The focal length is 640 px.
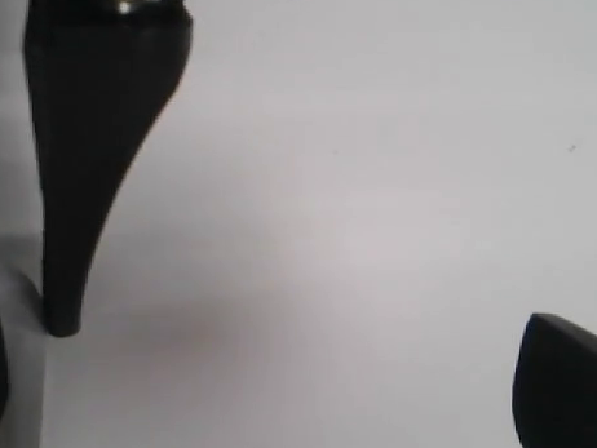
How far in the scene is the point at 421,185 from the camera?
0.212m

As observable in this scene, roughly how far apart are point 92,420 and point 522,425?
0.097 m

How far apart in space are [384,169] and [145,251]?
8.2 centimetres

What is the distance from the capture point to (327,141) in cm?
20.5

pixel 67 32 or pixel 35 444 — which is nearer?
pixel 67 32

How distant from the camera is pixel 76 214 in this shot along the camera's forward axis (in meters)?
0.109

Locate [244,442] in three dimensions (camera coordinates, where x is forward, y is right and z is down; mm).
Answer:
(165, -14, 56)

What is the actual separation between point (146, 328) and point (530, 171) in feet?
0.470

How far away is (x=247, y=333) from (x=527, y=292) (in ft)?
0.309

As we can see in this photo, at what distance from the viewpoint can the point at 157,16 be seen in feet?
0.307

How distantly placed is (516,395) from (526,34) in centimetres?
17.0

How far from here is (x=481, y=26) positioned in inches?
9.66

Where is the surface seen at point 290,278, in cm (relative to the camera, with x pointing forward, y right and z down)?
(18.5, -0.2, 1.6)

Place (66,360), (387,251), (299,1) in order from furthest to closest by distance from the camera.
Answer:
(299,1) > (387,251) > (66,360)

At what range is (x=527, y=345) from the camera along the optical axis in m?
0.121

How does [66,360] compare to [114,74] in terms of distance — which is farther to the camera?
[66,360]

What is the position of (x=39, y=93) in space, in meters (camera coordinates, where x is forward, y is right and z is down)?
(0.092, -0.038, -0.019)

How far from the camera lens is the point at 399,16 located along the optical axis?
0.234 m

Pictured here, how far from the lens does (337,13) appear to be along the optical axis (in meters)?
0.225

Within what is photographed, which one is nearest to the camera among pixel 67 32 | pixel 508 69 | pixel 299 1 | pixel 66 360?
pixel 67 32

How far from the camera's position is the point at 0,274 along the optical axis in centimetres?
13.5

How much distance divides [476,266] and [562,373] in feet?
0.327

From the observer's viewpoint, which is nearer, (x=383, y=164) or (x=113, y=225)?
(x=113, y=225)
